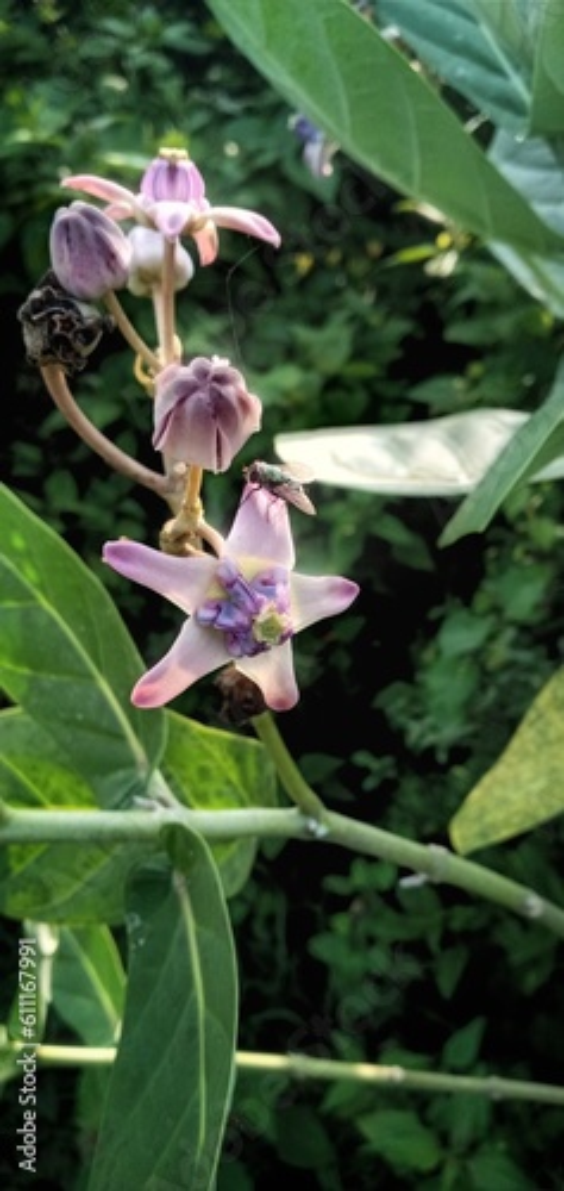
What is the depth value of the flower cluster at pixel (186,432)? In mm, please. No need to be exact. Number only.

315

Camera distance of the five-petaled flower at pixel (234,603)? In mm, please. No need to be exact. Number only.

321

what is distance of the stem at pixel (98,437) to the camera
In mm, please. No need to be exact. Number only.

337

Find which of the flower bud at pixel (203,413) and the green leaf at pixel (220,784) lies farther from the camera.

green leaf

